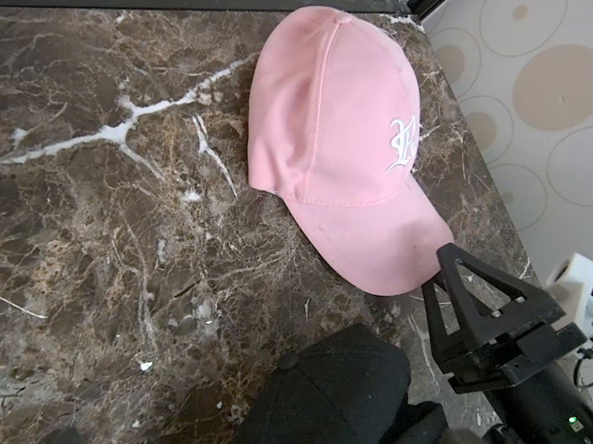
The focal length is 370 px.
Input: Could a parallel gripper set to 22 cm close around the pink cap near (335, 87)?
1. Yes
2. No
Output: 1
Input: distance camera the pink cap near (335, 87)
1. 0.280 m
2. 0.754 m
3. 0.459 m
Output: 1
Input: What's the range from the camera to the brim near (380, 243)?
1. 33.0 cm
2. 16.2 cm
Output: 1
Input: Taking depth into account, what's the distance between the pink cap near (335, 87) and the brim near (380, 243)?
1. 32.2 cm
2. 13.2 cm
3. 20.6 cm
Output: 2
